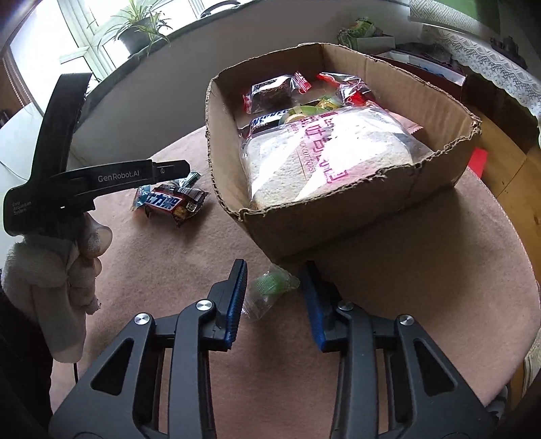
Operator: I want to know how far the point at (127, 171) is from the camera.
1. 11.5 cm 2. 5.3 cm 3. 2.4 cm 4. 25.3 cm
Robot: 1
Operator: Has the point at (256, 200) got more than 20 cm of space between it and the camera?
1. Yes 2. No
Robot: 2
Operator: Of the two, the point at (157, 106) and the point at (278, 196), which one is farther back?
1. the point at (278, 196) 2. the point at (157, 106)
Robot: 2
